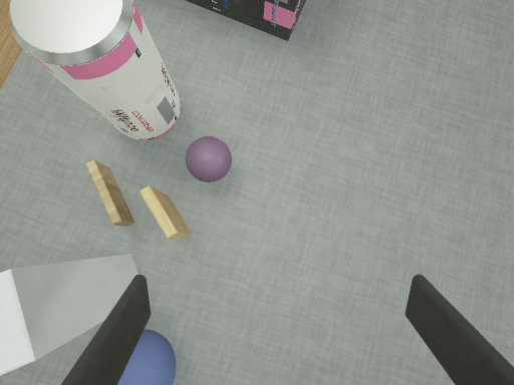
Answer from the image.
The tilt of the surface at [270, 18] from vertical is 0 deg.
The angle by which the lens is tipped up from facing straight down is 10 deg.
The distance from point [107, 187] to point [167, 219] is 7 centimeters.
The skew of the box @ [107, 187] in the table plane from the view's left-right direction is 62 deg.
